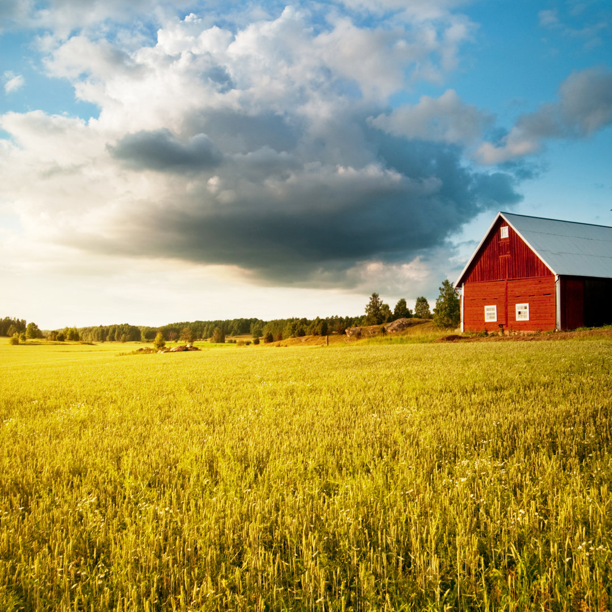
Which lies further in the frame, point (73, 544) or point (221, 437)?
point (221, 437)

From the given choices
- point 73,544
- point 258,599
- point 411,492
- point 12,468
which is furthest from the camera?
point 12,468

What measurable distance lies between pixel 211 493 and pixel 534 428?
5.14 meters

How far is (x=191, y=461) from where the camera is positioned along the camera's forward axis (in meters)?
5.21

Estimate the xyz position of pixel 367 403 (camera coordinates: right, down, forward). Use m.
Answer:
(1.38, 2.19, 8.67)

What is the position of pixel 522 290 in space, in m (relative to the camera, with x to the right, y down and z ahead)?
(20.98, -1.51, 37.50)

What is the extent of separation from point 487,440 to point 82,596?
5.32 metres

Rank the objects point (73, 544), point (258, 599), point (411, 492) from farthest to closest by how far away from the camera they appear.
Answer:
point (411, 492), point (73, 544), point (258, 599)

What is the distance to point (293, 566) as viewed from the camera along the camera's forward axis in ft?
9.72

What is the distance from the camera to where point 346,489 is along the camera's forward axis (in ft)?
13.6

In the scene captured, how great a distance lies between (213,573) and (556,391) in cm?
925

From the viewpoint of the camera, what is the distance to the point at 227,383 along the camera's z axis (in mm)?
13172

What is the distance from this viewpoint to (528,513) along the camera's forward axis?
360 centimetres

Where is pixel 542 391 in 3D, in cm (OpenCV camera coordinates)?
(560, 204, 917)

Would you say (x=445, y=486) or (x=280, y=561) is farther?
(x=445, y=486)

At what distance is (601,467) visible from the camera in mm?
4781

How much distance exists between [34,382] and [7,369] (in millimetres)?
14238

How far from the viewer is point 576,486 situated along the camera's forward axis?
4.12 m

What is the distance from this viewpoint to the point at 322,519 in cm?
355

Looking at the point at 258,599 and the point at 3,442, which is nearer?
the point at 258,599

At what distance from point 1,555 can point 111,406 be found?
22.5 ft

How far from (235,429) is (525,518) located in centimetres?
458

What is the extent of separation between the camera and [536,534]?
3.33 meters
